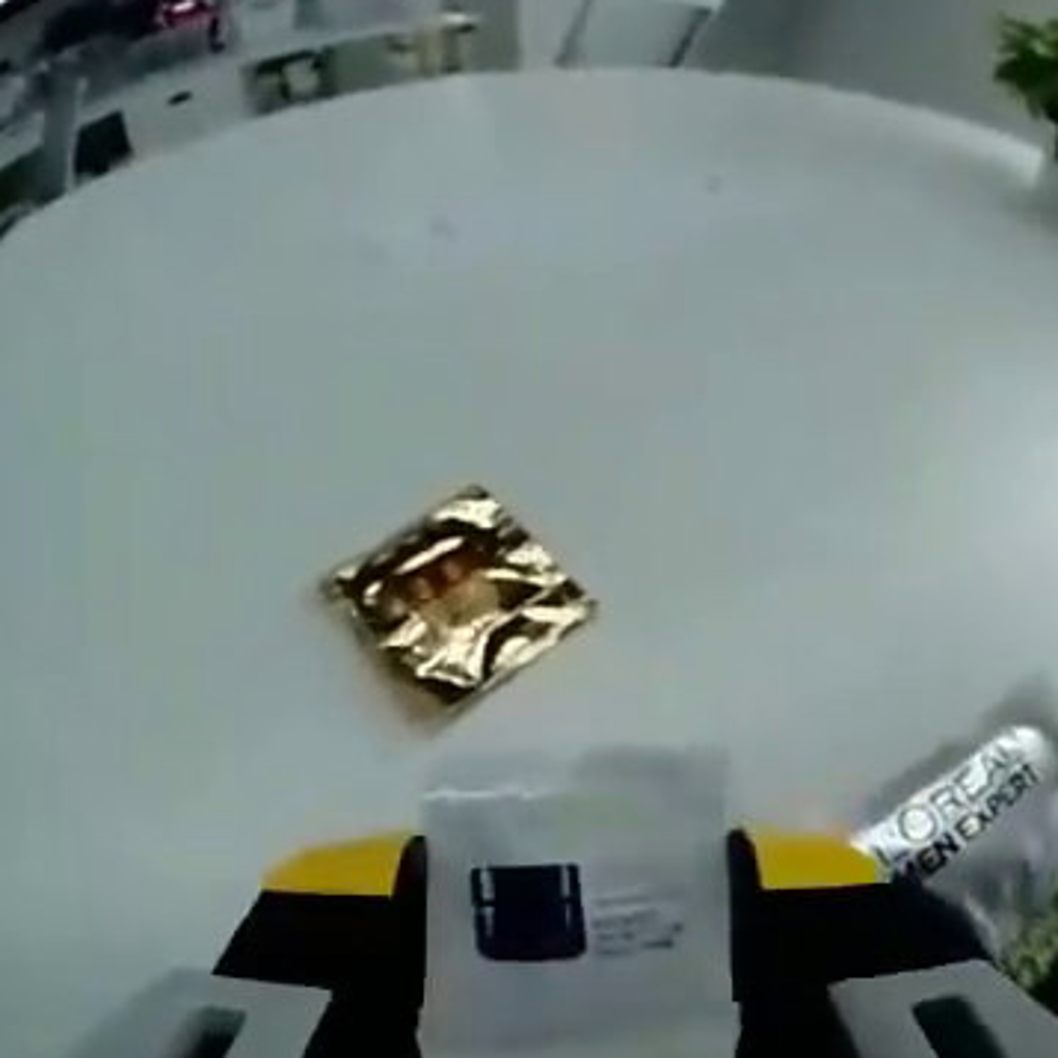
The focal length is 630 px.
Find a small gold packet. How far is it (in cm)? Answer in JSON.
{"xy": [457, 597], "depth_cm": 18.8}
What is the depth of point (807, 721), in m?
0.166
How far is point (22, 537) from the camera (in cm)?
20.0
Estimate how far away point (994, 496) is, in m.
0.220
